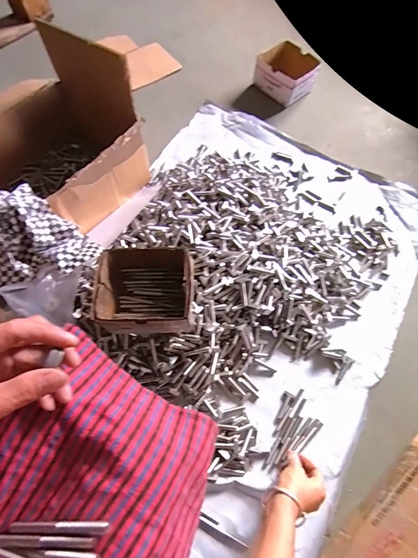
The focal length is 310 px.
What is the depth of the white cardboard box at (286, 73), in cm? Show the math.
Edges: (256, 57), (312, 88)
Real size ≈ 19.4 cm
Size in pixels = √((312 − 256)² + (88 − 57)²) = 64 px
Depth = focal length × real size ÷ size in pixels = 310 × 19.4 ÷ 64 = 94.0 cm
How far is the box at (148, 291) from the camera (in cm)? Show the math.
Edges: (92, 293), (194, 292)
Real size ≈ 17.6 cm
Size in pixels = √((194 − 92)² + (293 − 292)²) = 102 px
Depth = focal length × real size ÷ size in pixels = 310 × 17.6 ÷ 102 = 53.5 cm
